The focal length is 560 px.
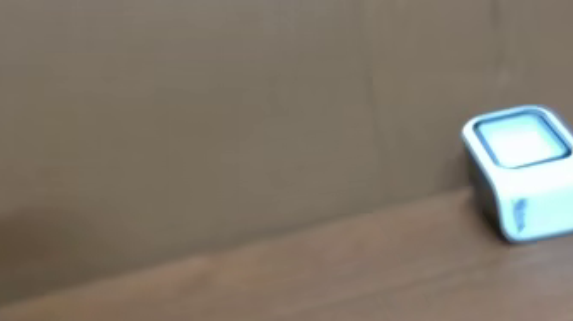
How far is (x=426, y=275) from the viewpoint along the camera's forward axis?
0.497m

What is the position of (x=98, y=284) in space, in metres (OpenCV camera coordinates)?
(-0.219, 0.144, 0.629)

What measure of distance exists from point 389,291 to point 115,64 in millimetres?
361

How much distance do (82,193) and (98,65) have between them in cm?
14.7

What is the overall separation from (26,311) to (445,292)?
0.451 m

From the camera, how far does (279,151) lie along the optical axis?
0.628 meters

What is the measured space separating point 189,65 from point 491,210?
342 millimetres

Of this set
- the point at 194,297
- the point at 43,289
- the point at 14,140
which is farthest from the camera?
the point at 43,289

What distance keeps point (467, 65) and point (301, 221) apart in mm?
253

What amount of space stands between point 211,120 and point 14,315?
31.3cm

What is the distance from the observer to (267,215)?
2.126ft

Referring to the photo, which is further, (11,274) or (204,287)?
(11,274)

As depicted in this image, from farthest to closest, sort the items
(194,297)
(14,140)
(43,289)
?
(43,289), (14,140), (194,297)

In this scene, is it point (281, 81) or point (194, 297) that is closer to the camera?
point (194, 297)

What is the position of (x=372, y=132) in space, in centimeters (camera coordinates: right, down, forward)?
(9.5, -3.1, 63.1)

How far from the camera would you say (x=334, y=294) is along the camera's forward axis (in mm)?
500

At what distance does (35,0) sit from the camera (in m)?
0.562

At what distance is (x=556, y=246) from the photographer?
1.617ft

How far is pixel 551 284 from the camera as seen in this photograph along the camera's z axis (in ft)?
1.457

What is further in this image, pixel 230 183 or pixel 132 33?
pixel 230 183

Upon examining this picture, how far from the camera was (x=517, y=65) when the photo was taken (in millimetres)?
623

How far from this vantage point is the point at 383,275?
513mm

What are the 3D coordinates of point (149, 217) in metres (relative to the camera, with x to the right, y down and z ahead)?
(-0.159, 0.067, 0.637)
